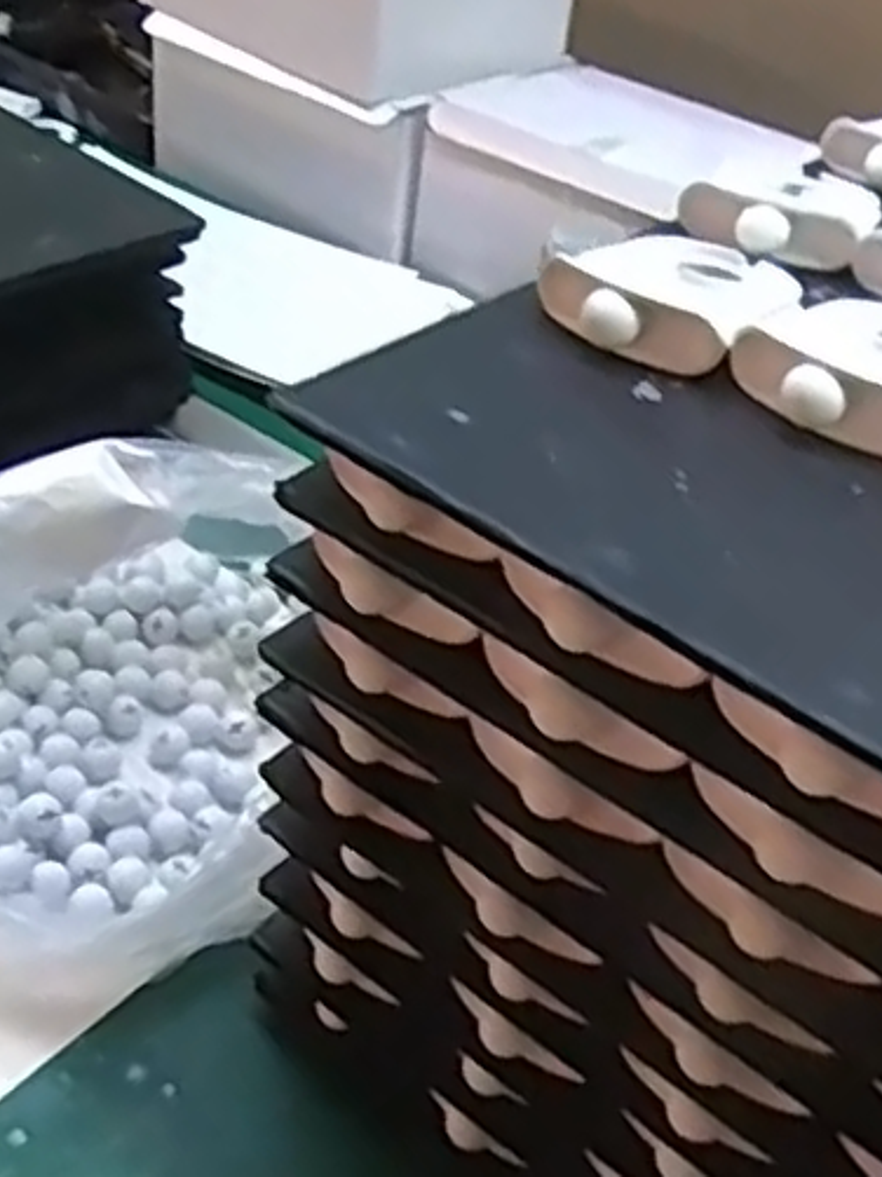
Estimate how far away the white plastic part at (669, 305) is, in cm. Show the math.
Edges: (552, 242), (798, 305)
Real size ≈ 7.4 cm
Size in pixels = √((798 - 552)² + (305 - 242)²) = 254 px
Focal length ≈ 1370 px
Depth = focal length · real size / size in pixels = 1370 · 7.4 / 254 = 39.9 cm
